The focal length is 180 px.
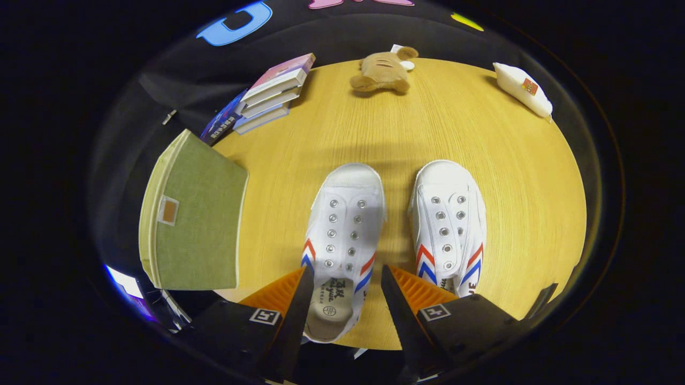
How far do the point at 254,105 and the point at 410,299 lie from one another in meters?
0.491

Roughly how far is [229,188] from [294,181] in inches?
5.19

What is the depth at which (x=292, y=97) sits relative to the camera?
0.327 meters

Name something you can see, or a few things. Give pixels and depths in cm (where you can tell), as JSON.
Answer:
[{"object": "storage box", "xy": [195, 219]}, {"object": "round wooden tabletop", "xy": [524, 176]}, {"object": "white packet", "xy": [522, 88]}, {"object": "brown plush toy", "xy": [382, 69], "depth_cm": 25.6}]

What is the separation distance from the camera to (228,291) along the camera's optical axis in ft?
0.863

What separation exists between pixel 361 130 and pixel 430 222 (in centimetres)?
21.4

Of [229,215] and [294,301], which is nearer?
[294,301]

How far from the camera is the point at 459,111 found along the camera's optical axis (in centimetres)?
23.2

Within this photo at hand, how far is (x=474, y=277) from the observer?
0.107 meters

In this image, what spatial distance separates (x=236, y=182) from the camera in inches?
11.60

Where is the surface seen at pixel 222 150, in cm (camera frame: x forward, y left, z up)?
(41.4, 37.8, 17.0)

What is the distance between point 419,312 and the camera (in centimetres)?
6.5

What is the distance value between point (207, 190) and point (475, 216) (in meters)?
0.363

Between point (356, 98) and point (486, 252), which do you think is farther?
point (356, 98)

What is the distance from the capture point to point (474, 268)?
0.362 ft

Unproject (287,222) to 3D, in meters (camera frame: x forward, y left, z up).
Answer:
(0.264, 0.095, -0.042)

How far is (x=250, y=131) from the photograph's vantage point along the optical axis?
0.399 m

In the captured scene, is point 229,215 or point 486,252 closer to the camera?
point 486,252
